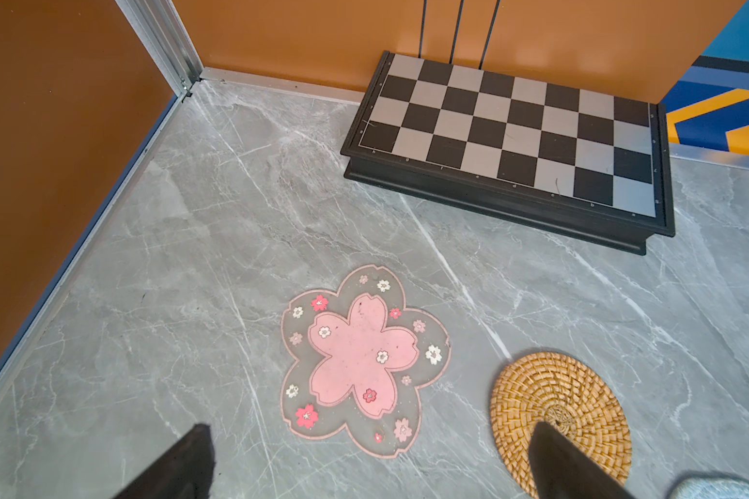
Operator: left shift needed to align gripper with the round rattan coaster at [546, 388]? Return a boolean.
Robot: false
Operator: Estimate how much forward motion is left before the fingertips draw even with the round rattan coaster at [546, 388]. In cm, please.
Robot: 13.3 cm
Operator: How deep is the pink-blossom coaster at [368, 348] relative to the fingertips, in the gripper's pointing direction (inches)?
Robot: 6.5 in
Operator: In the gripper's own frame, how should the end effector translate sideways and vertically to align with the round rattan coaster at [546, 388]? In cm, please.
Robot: 14.8 cm right and 12.5 cm down
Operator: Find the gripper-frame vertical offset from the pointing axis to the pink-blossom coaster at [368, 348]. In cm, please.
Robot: 11.2 cm down
